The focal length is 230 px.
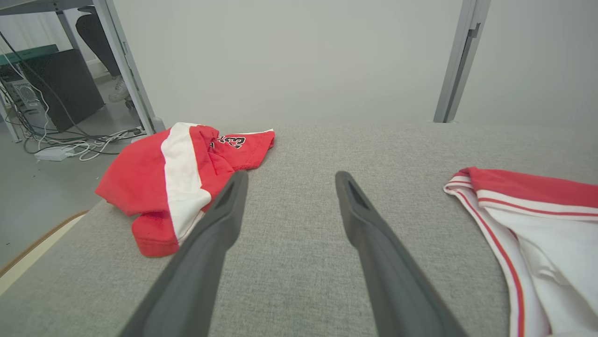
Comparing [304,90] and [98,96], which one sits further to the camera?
[98,96]

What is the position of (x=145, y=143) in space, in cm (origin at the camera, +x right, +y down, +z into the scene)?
(-19.5, -2.6, 29.1)

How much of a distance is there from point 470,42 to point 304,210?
0.648 meters

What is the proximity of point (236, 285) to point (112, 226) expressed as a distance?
0.176 m

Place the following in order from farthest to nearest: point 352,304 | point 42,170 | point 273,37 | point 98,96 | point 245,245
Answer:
point 98,96 → point 42,170 → point 273,37 → point 245,245 → point 352,304

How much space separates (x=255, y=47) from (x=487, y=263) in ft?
2.262

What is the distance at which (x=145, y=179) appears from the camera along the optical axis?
0.250m

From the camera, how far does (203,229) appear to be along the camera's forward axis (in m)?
0.072

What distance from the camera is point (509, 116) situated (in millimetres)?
634

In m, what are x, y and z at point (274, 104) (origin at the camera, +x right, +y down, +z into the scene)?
(-0.076, -0.194, 0.741)

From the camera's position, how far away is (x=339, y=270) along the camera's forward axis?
7.09 inches

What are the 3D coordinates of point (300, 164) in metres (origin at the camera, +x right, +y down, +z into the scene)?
(0.003, 0.002, 0.301)

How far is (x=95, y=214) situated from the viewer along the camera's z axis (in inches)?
10.90

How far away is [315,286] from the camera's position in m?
0.172

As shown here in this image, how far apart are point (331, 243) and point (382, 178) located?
10.7cm

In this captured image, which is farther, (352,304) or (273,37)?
(273,37)

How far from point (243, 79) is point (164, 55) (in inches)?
10.53

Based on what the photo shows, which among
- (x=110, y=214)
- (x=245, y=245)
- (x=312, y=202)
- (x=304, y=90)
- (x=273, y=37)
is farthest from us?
(x=304, y=90)

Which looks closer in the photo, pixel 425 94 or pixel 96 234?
pixel 96 234

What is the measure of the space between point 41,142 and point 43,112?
17.8 cm

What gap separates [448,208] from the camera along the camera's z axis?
0.218m

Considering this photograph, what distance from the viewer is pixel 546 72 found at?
55.3cm

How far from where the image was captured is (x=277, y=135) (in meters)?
0.385
